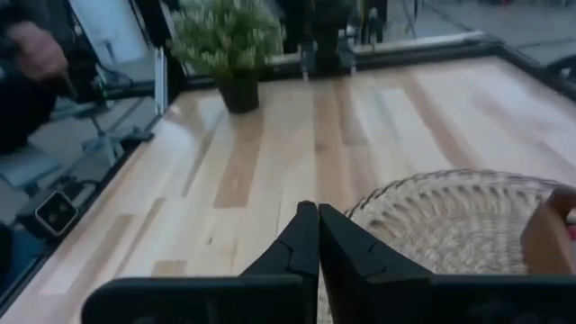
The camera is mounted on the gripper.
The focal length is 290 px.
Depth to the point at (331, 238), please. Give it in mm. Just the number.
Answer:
82
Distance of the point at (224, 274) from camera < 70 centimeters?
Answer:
yes
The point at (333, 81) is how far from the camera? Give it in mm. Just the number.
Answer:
631
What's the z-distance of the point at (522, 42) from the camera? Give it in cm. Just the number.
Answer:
254.6
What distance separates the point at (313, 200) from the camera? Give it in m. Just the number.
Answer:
0.360
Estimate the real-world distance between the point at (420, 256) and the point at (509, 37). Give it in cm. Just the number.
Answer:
332.6
